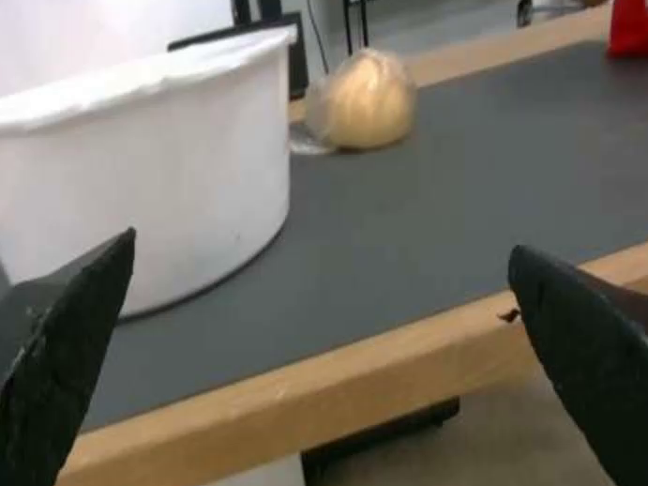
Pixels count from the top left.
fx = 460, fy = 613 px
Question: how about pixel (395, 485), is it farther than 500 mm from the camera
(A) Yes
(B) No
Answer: A

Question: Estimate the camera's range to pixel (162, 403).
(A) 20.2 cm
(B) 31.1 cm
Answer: A

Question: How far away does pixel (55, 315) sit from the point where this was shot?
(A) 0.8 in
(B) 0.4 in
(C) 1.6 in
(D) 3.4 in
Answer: D

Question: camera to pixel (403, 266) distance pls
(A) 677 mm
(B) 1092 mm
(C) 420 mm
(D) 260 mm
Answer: D

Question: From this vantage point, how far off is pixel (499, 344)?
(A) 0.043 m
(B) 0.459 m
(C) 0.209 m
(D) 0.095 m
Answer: C

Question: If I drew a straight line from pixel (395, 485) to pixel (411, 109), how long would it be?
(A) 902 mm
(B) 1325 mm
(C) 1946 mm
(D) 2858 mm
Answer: A

